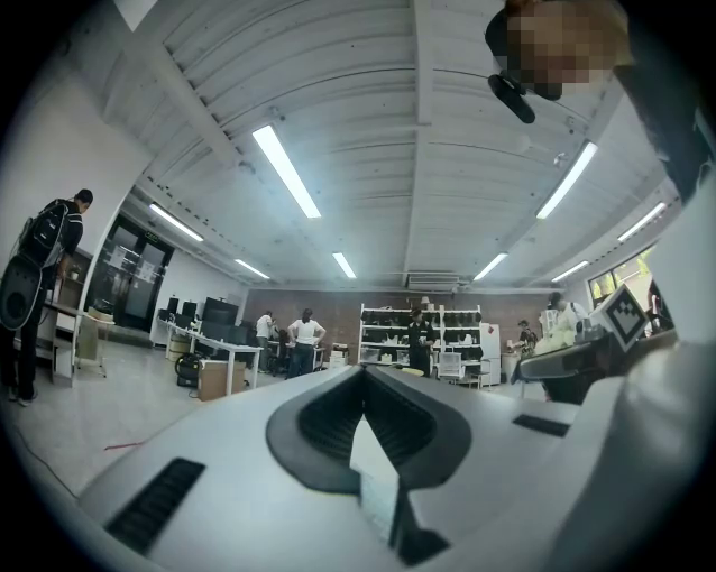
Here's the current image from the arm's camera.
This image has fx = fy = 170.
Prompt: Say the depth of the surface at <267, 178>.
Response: 183.3 centimetres

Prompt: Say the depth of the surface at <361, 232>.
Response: 290.5 centimetres

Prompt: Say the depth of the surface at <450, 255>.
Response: 330.3 centimetres

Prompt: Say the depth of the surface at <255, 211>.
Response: 241.6 centimetres

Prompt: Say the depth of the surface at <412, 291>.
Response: 465.4 centimetres

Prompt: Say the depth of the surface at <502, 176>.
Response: 144.3 centimetres

